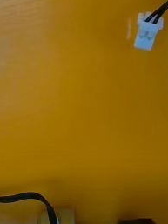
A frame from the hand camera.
Looking through the camera, the black lead near x=11, y=199 is about 4.2 in away.
The distance between the lens and pixel x=130, y=18 is 3.5 in.
The camera depth at pixel x=104, y=194 is 4.2 in.
Looking through the camera, pixel x=111, y=157 is about 4.0 in away.
